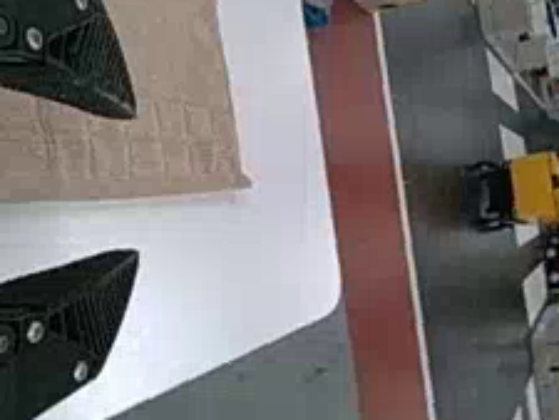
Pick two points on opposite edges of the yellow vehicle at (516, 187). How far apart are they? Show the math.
Actual span: about 50.1 cm
Endpoints: (512, 160), (522, 218)
Span in the image = sqrt((522 - 512)^2 + (218 - 160)^2) = 59 px
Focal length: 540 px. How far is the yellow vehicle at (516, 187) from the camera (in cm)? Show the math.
Depth = focal length * actual span / span in the image = 540 * 50.1 / 59 = 458.5 cm
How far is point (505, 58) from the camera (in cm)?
739.1
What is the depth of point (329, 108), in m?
2.51
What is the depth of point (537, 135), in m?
9.75
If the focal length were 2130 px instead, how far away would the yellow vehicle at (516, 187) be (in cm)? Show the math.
Depth = focal length * actual span / span in the image = 2130 * 50.1 / 59 = 1808.7 cm
